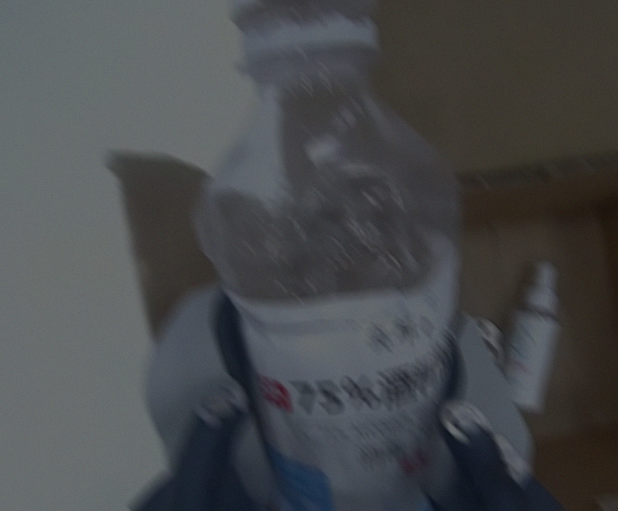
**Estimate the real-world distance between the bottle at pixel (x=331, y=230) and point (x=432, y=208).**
Somewhere around 2.3 cm.

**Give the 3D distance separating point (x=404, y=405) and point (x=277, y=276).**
Roughly 4.2 cm in a straight line.

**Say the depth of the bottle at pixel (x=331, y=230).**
Somewhere near 8.2 cm.

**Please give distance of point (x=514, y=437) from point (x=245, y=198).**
The distance is about 7.9 cm.

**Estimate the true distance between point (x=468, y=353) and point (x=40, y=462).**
My estimate is 44.1 cm.

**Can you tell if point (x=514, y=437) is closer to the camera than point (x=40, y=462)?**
Yep.

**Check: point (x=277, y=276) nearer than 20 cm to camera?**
Yep.

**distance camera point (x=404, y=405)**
About 8.8 cm.

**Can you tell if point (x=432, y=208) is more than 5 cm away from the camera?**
Yep.

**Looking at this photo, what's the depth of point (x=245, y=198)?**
Approximately 8.6 cm.

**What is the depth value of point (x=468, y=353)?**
10.5 cm.

